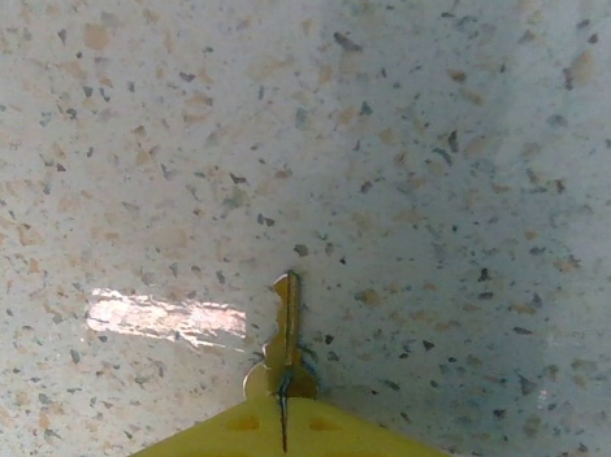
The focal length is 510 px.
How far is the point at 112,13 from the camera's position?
0.079 meters

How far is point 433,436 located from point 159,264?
5.9cm

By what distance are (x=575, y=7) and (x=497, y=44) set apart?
1.0 cm

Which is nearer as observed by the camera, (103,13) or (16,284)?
(103,13)

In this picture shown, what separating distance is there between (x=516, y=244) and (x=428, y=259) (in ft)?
0.044

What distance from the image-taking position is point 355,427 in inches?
3.06

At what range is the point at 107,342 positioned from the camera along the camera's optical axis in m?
0.100

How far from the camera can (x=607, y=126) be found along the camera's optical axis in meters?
0.072

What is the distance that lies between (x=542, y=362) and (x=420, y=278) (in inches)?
0.97

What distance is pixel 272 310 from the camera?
0.091m

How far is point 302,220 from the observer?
8.4 cm

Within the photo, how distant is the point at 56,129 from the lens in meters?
0.087

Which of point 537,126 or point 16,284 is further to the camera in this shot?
point 16,284

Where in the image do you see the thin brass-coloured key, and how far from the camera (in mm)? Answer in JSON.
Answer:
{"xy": [286, 314], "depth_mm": 91}

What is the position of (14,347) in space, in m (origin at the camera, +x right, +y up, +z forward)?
(-0.063, -0.026, 0.105)

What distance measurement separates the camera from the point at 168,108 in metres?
0.082

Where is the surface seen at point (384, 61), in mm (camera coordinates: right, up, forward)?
(11, 24, 74)

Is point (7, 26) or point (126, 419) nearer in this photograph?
point (7, 26)
